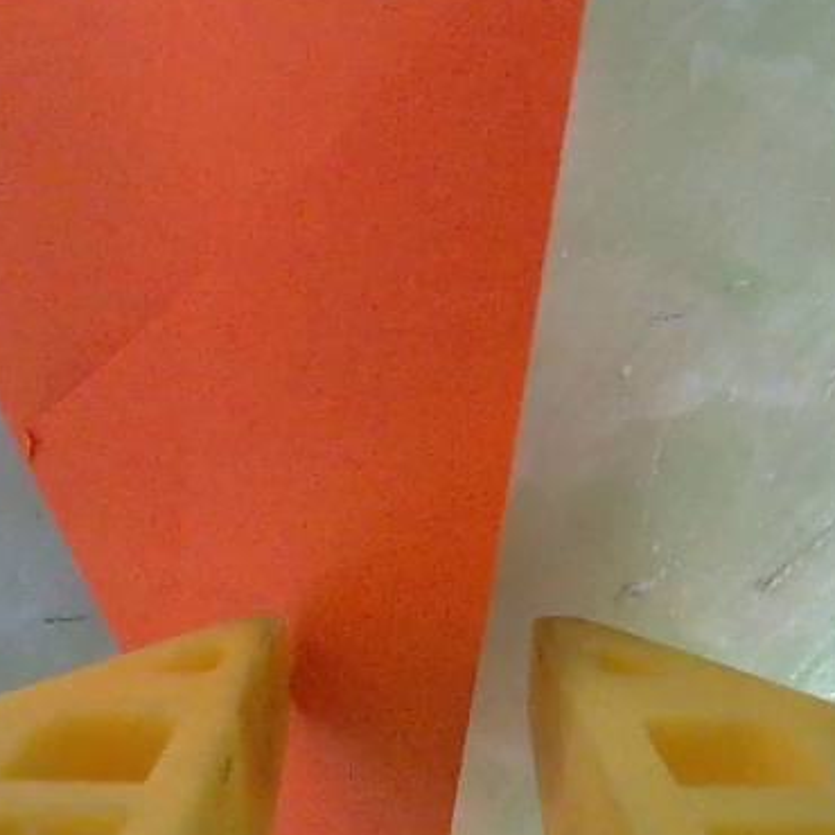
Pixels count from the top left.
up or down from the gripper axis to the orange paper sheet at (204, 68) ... up
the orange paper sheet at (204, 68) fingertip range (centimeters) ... 7.2
